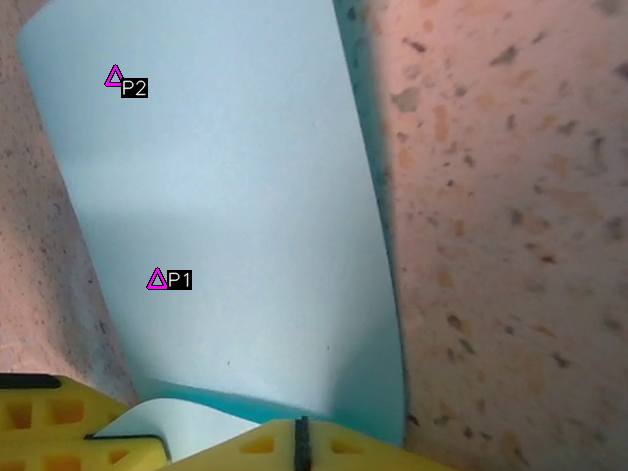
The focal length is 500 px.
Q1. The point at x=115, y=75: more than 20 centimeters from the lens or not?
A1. No

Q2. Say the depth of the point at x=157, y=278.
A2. Approximately 12.7 centimeters

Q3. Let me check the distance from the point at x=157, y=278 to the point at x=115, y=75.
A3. Approximately 5.0 centimeters

